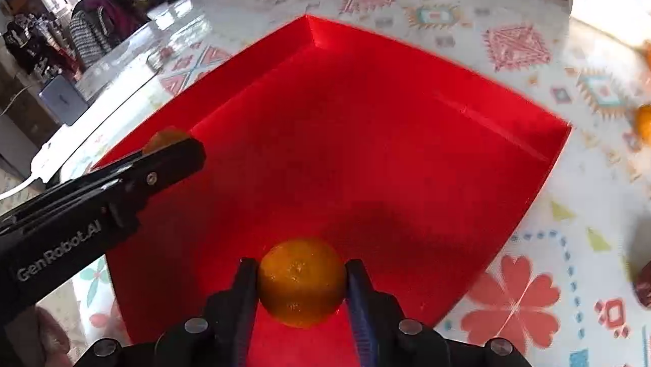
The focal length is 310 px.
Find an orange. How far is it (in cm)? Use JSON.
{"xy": [302, 282], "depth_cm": 10.4}
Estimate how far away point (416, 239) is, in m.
0.143
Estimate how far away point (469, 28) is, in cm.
23.6
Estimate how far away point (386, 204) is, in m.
0.159
